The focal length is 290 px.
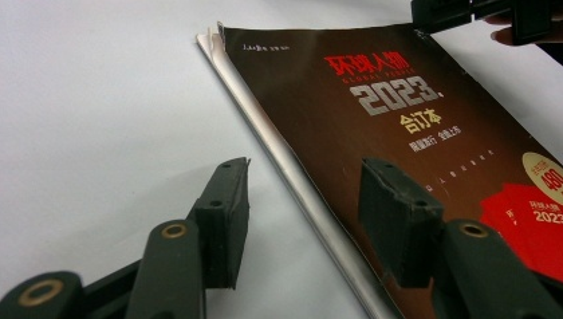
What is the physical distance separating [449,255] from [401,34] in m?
0.239

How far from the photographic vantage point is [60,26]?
0.441 ft

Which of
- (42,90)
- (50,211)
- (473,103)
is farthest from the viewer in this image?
(473,103)

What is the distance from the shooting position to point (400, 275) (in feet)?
0.239

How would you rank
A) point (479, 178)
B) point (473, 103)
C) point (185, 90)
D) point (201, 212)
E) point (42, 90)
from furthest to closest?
point (473, 103) > point (479, 178) > point (185, 90) > point (42, 90) > point (201, 212)

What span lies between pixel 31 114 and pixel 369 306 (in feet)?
0.466

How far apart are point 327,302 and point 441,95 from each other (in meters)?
0.176

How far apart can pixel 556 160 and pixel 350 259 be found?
21.0 centimetres

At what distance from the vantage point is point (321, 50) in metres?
0.189

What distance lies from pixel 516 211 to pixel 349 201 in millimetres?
110

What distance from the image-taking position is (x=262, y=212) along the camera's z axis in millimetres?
115

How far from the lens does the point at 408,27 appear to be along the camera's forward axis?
0.263 meters

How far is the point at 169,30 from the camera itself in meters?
0.159

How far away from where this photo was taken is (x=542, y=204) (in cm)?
17.4

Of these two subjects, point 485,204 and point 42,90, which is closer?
point 42,90

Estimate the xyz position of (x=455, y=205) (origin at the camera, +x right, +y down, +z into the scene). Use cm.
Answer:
(8.8, 2.4, 14.7)

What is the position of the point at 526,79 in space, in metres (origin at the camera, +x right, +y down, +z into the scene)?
(0.268, -0.087, 0.316)

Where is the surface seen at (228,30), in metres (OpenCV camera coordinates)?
(-0.030, -0.074, 0.166)

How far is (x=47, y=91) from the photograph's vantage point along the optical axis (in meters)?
0.113

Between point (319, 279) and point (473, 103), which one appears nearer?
point (319, 279)

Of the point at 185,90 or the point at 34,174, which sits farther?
the point at 185,90

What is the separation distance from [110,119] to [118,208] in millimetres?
39

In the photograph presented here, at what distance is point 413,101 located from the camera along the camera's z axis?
192 mm
